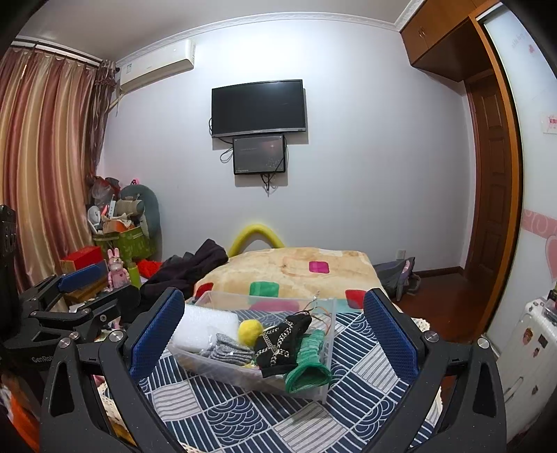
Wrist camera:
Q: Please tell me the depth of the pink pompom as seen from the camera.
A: no pink pompom in this image
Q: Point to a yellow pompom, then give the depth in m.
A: (249, 330), 0.32 m
